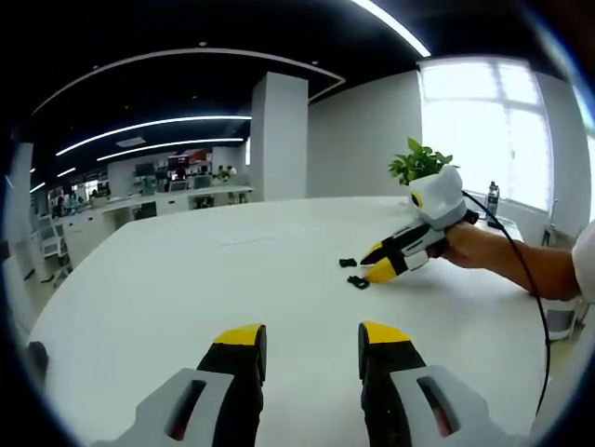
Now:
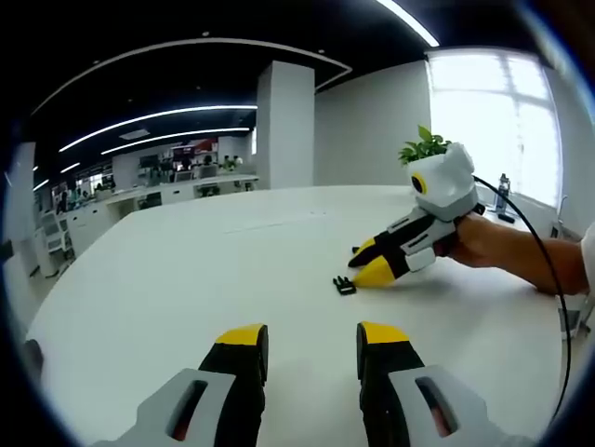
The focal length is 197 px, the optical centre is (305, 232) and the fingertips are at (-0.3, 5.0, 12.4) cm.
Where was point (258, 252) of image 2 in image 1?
[255, 263]
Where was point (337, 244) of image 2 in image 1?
[331, 253]
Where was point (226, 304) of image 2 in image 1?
[226, 309]
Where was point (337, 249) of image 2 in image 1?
[332, 257]
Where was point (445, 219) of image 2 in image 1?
[437, 228]
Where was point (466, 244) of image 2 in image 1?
[456, 248]
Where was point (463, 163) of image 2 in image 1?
[453, 182]
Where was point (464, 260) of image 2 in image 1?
[456, 261]
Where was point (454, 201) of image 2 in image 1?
[443, 214]
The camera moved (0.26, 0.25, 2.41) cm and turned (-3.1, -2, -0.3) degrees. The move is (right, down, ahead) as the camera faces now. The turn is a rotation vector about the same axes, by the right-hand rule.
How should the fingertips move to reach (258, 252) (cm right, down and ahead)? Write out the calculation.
In image 1: (255, 263)
Lens distortion: small
Without the rotation = (255, 263) rotated by (3.1, 2, 0.3) degrees = (262, 252)
Disparity in x = 262 - 258 = 4 px, too small to triangulate
Depth by eye: about 28.9 cm
Right of the camera: about -6.9 cm
Down from the camera: about 3.1 cm
Offset = (right, down, depth) - fingertips = (-6.9, 3.1, 28.9) - (-0.3, 5.0, 12.4) = (-6.6, -1.9, 16.5) cm
Would closing now pinch that exact spot? no
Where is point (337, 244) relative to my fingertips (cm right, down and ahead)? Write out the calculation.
In image 1: (331, 253)
Lens distortion: small
Without the rotation = (331, 253) rotated by (3.1, 2, 0.3) degrees = (338, 243)
Disparity in x = 338 - 337 = 1 px, too small to triangulate
Depth by eye: about 32.2 cm
Right of the camera = (x - centre x) * depth / focal length = (337 - 305) * 32.2 / 197 = 5.2 cm
Down from the camera = (y - centre y) * depth / focal length = (244 - 232) * 32.2 / 197 = 2.0 cm
Offset = (right, down, depth) - fingertips = (5.2, 2.0, 32.2) - (-0.3, 5.0, 12.4) = (5.5, -3.0, 19.8) cm
Would closing now pinch that exact spot? no
